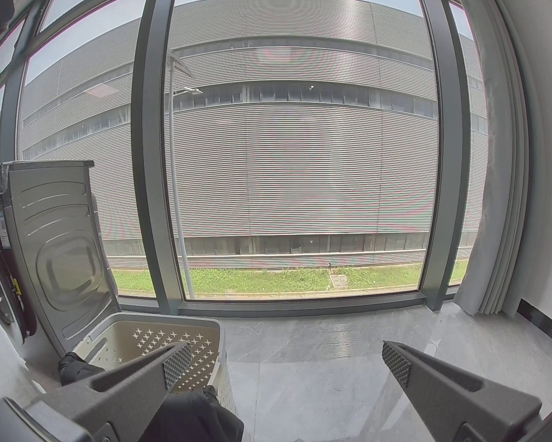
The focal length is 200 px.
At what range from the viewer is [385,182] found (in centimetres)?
93.6

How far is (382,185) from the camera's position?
940 millimetres

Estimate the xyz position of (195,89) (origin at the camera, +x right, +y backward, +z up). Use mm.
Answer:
(-372, -838, 619)

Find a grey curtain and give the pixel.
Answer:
(492,175)

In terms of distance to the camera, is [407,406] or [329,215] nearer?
[407,406]

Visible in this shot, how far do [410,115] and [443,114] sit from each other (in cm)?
20.8

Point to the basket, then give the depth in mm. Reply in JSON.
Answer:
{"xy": [156, 336], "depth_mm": 489}

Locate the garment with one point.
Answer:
[190,427]

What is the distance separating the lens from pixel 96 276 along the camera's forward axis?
642 mm

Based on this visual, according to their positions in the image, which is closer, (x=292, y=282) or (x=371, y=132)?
(x=371, y=132)

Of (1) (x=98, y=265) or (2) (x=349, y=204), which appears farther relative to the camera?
(2) (x=349, y=204)

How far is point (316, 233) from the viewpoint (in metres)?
0.990

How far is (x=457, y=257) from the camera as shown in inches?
37.47

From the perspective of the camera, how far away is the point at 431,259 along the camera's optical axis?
3.175 feet

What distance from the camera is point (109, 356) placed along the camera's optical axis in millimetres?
402

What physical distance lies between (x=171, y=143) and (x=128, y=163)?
0.260 meters

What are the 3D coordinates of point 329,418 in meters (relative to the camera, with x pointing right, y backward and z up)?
(0.163, -0.450, -0.606)

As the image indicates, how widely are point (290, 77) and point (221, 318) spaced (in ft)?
4.024

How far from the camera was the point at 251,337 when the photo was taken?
852 millimetres

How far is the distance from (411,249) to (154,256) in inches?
52.25
